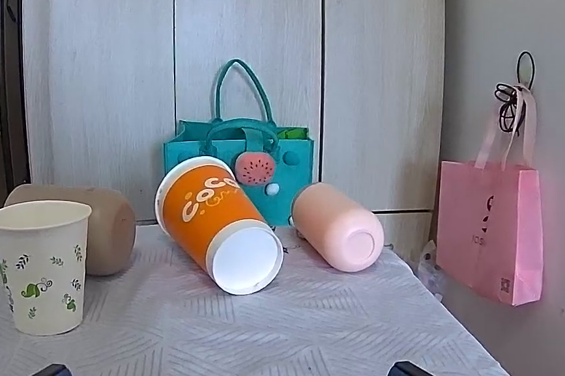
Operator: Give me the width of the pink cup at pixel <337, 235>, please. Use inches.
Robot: 2.2 in.
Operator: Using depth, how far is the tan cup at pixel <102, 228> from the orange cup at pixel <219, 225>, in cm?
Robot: 9.3 cm.
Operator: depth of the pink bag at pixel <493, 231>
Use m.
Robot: 0.861 m.
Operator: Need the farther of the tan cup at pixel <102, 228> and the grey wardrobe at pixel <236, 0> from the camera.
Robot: The grey wardrobe.
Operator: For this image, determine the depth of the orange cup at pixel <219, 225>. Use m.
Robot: 0.369 m.
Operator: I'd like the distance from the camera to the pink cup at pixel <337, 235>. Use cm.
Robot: 40.4 cm.
